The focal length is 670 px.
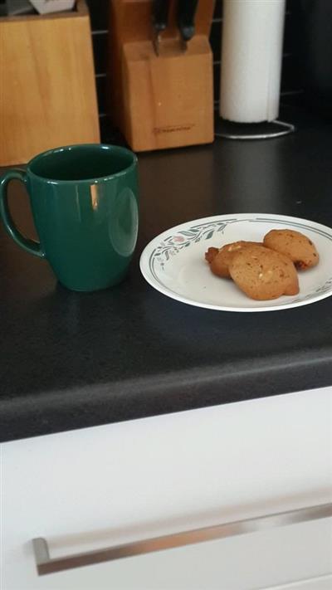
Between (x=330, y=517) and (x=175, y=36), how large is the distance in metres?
0.67

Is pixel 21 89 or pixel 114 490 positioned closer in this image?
pixel 114 490

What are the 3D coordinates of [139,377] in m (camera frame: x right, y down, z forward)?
(-0.02, 0.06, 0.51)

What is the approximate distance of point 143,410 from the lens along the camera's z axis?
51cm

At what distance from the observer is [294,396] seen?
1.81 ft

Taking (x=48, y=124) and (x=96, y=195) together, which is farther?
(x=48, y=124)

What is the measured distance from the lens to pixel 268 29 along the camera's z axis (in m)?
0.97

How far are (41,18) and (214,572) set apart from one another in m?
0.69

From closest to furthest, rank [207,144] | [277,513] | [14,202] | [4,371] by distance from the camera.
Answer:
[4,371] → [277,513] → [14,202] → [207,144]

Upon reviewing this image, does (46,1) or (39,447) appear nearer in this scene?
(39,447)

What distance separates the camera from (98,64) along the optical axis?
1075mm

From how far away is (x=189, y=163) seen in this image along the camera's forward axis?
951 mm

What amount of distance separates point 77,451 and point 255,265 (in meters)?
0.22

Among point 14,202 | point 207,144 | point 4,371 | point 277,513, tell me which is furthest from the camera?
point 207,144

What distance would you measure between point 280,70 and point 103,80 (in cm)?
29

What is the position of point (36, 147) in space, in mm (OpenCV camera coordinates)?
(-181, -206, 929)

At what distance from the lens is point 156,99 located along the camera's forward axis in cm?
95

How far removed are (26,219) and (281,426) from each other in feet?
1.34

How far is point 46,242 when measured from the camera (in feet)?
2.00

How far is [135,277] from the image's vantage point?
65cm

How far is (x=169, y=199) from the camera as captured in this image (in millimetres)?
836

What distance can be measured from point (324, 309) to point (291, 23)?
28.1 inches

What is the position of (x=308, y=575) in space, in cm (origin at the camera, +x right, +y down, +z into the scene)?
(15, 29, 69)
